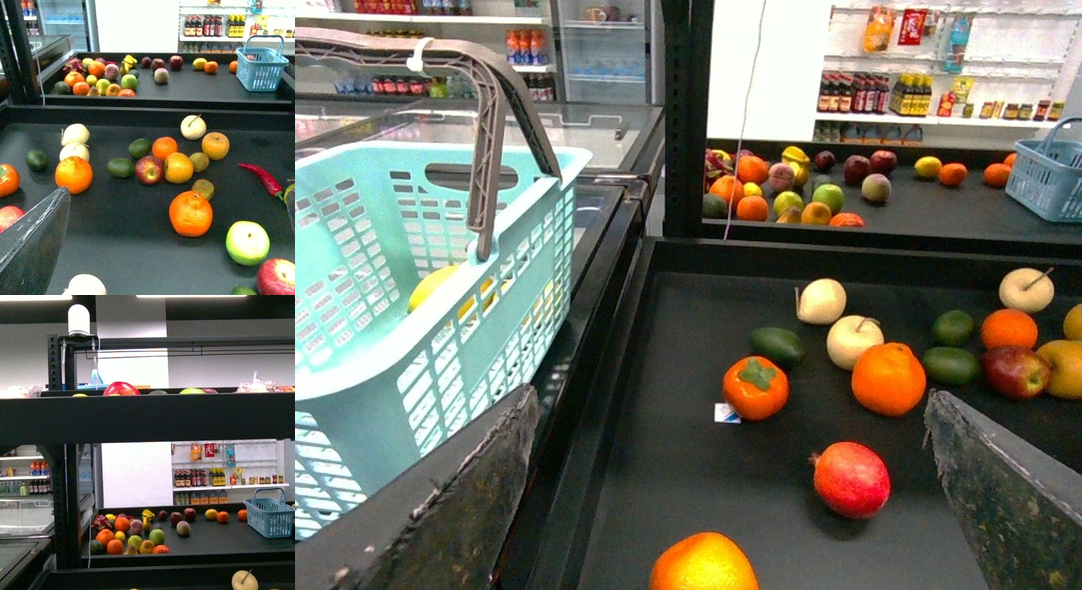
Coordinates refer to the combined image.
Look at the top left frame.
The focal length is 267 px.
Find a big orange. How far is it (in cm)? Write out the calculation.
Pixel: (190, 213)
Endpoints: (190, 190), (190, 237)
Size in pixels = 237 - 190 = 47 px
Physical size ≈ 9.8 cm
Depth = focal length · physical size / size in pixels = 267 · 9.8 / 47 = 55.7 cm
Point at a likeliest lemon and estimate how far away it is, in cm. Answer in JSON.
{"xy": [199, 63], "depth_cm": 181.6}
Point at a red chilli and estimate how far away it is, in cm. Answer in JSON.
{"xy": [262, 177], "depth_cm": 76.1}
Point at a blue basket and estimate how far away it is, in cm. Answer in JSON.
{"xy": [262, 67], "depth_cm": 138.2}
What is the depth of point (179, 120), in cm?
103.2
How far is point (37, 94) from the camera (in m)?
1.060
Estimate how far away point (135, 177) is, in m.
0.773
